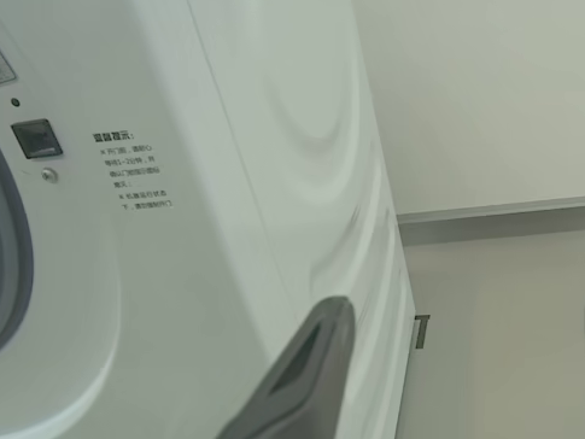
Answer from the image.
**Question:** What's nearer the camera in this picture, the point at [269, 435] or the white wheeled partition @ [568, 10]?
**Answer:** point at [269, 435]

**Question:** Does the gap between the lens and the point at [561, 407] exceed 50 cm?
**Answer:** yes

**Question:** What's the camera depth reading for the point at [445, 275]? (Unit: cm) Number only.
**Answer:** 100.9

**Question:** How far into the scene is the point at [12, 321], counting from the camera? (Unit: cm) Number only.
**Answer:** 46.6

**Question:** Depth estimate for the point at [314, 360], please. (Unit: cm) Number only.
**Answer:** 9.5

